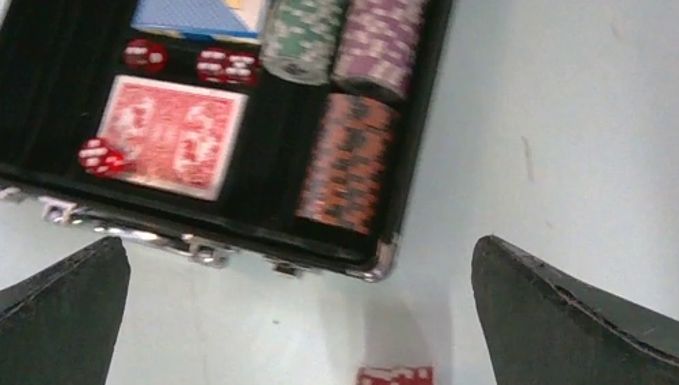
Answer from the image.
Find the distance between the surface at (611, 61) and the surface at (641, 90). Measure in centimetres. Return JSON.
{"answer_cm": 2.1}

Distance of the surface at (439, 283) from the lens in centimetres? Return JSON.
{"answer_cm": 32.0}

Taking depth into account, what's the distance between the surface at (270, 75) and the surface at (515, 162) in centimetres? Return JSON.
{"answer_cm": 14.6}

The surface at (439, 283) to the surface at (519, 64), how far in centimetres? Return JSON.
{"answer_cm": 13.0}

Compute the depth of the surface at (452, 148) in camera coordinates. Measure in centimetres. Return JSON.
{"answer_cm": 33.2}

